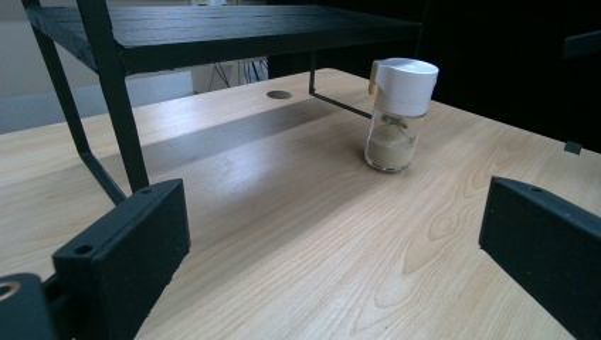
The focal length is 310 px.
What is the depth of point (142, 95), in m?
1.635
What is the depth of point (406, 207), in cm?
41.1
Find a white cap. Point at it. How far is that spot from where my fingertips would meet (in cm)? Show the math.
Where the fingertips would meet: at (328, 187), depth ≈ 11.2 cm
White cap: at (403, 77), depth ≈ 37.8 cm
Ahead = object depth - fingertip depth = 37.8 - 11.2 = 26.6 cm
Right of the fingertips ≈ 11.8 cm
Down from the fingertips ≈ -12.1 cm
Total distance = √(ahead² + right² + down²) = √(26.6² + 11.8² + (-12.1)²) = 31.5 cm
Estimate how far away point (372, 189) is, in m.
0.442
